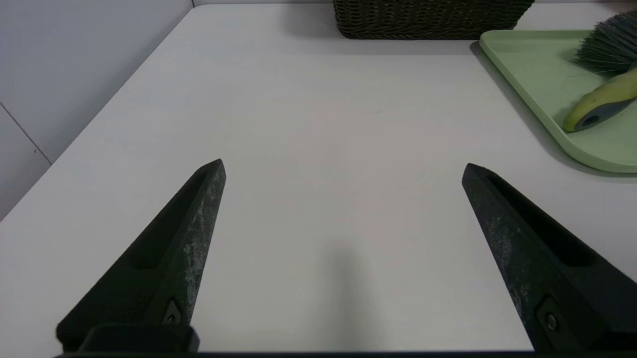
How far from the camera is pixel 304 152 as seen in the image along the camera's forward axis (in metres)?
0.269

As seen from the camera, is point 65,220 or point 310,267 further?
point 65,220

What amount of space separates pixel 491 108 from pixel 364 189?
0.173 m

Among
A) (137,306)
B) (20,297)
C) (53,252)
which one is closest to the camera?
(137,306)

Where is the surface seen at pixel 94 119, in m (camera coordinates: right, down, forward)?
(-0.218, -0.061, 0.310)

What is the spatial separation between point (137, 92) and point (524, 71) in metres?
0.430

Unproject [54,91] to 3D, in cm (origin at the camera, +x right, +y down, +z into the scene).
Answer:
(-24.2, -8.2, 29.1)

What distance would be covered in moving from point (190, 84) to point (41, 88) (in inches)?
5.11

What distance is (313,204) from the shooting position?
229 mm

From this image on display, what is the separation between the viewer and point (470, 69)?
1.216 ft

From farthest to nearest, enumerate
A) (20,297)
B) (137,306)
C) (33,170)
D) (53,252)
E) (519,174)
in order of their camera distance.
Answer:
(33,170) > (519,174) > (53,252) > (20,297) > (137,306)

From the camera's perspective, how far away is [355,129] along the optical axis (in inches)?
11.46

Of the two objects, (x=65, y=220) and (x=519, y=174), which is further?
(x=519, y=174)

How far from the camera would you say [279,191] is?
23.9 centimetres

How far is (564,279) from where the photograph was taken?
72mm

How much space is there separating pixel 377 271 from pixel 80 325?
156mm

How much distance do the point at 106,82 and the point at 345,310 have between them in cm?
35.9

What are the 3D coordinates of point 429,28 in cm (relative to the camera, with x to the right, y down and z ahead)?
(14.7, -20.1, 42.0)

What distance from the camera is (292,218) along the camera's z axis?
221 millimetres

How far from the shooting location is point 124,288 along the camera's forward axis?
2.69 inches

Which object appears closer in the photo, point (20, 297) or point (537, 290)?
point (537, 290)

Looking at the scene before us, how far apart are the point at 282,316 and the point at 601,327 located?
0.464 ft

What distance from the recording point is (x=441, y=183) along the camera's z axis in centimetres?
24.3
